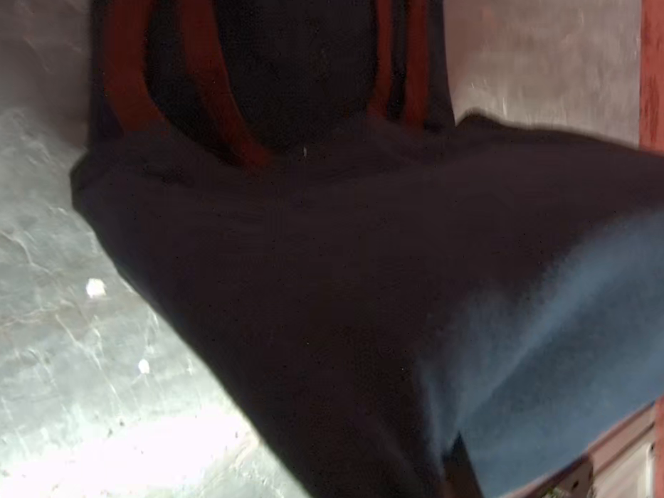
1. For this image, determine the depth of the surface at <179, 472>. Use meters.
Looks like 0.281 meters.
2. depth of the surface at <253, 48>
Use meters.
About 0.269 meters from the camera.
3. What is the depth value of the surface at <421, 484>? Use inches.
Depth: 3.1 inches.
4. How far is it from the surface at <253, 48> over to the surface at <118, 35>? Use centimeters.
They're about 6.7 centimeters apart.
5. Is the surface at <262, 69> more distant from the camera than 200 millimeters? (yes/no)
Yes.
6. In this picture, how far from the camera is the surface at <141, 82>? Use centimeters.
It's roughly 23.3 centimeters from the lens.
